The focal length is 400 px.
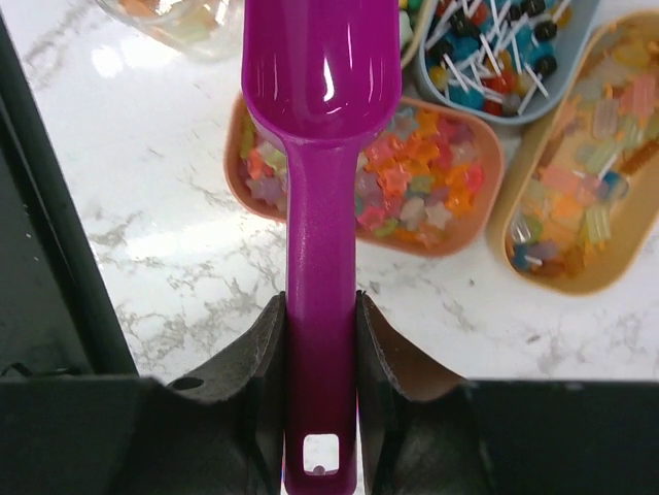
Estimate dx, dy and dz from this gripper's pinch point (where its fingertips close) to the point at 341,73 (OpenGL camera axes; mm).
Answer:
(7, 86, -2)

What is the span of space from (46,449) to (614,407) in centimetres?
4.5

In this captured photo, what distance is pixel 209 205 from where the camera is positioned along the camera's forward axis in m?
0.328

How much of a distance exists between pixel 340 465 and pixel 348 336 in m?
0.039

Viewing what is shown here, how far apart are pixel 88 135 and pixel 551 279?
37.8cm

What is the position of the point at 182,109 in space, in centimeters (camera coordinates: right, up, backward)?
(-11.1, 10.7, -30.8)

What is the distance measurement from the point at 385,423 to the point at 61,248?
368 mm

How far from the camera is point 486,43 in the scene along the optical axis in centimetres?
26.6

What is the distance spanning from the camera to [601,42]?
0.872 ft

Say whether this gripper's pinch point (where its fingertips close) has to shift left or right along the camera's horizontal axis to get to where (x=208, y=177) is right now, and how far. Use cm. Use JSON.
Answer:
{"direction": "left", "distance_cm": 9.3}

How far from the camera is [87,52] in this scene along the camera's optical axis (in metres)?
0.297

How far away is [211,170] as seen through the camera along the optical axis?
12.61 inches

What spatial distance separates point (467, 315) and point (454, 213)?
0.098 metres

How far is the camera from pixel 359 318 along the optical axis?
0.118 metres

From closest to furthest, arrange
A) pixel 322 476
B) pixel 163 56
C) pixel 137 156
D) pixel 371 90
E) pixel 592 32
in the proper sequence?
pixel 322 476, pixel 371 90, pixel 592 32, pixel 163 56, pixel 137 156

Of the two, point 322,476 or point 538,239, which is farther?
point 538,239

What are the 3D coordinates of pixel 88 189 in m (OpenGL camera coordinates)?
(-0.195, 0.048, -0.325)

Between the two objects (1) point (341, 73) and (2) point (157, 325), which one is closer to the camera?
(1) point (341, 73)

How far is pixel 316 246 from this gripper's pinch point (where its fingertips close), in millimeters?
32

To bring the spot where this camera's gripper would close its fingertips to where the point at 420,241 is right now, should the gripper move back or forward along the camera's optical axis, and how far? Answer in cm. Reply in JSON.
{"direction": "forward", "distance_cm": 16.2}

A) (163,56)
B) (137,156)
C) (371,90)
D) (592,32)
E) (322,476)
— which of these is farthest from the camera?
(137,156)

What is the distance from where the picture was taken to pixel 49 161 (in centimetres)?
32.1

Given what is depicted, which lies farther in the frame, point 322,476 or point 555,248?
point 555,248

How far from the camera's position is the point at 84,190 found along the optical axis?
0.325 meters

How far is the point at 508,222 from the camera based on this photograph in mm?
285

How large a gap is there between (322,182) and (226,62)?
0.220 meters

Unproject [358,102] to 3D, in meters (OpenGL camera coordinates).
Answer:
(0.011, 0.053, -0.147)
